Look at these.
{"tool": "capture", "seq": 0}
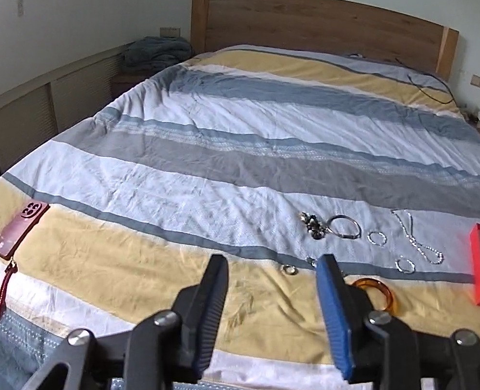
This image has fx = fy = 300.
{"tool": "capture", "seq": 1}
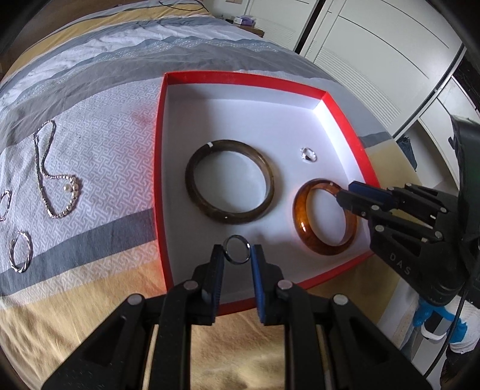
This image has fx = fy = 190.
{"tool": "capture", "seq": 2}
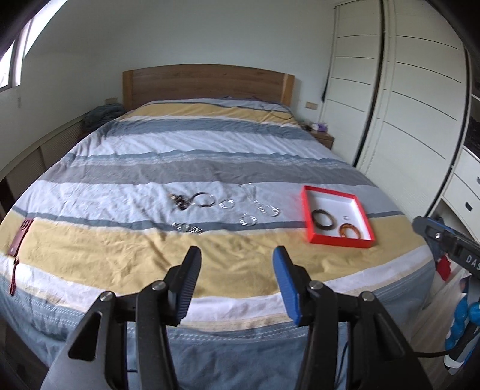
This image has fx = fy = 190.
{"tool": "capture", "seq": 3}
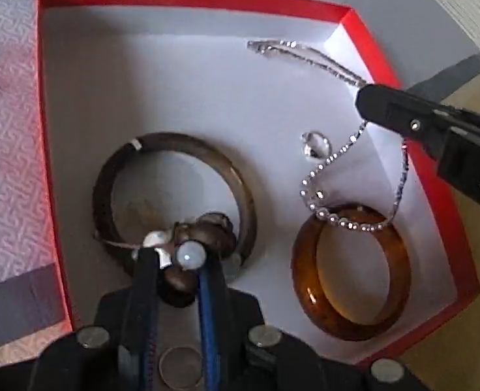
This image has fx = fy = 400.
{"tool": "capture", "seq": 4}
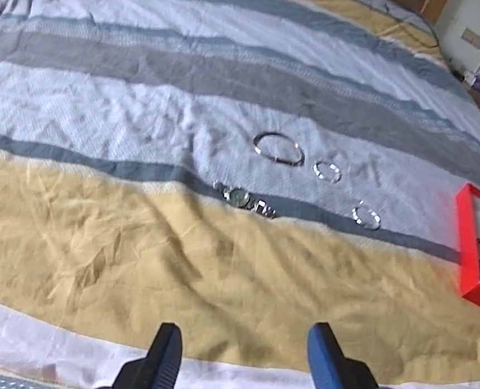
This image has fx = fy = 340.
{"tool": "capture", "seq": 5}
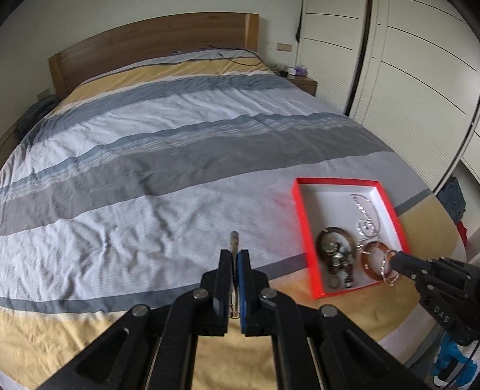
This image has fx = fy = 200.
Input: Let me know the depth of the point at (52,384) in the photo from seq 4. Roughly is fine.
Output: about 19 centimetres
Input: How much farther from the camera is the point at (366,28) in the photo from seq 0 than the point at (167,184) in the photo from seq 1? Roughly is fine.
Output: 146 centimetres
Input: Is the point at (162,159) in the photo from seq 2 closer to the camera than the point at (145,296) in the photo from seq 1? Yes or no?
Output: no
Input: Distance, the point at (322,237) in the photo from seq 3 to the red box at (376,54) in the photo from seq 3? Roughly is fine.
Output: about 13 centimetres
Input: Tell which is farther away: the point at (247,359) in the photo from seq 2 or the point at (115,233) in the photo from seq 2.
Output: the point at (115,233) in the photo from seq 2
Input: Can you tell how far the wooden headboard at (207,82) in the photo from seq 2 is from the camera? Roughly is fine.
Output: about 159 centimetres
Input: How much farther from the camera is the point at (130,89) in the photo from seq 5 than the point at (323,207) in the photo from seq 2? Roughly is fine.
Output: 32 centimetres
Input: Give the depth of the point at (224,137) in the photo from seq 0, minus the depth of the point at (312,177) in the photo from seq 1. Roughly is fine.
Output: 67 centimetres
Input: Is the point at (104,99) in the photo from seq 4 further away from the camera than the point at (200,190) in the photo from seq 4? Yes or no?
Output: yes
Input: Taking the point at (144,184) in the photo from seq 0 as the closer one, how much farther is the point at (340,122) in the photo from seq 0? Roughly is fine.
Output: about 36 centimetres
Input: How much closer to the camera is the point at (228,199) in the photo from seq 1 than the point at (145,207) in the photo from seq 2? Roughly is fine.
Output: 31 centimetres
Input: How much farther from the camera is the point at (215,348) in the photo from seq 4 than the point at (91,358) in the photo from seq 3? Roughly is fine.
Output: 17 centimetres
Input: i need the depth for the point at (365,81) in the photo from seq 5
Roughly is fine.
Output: about 105 centimetres
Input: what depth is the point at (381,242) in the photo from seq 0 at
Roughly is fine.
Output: about 52 centimetres
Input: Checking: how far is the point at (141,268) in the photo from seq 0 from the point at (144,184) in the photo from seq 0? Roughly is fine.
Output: about 23 centimetres
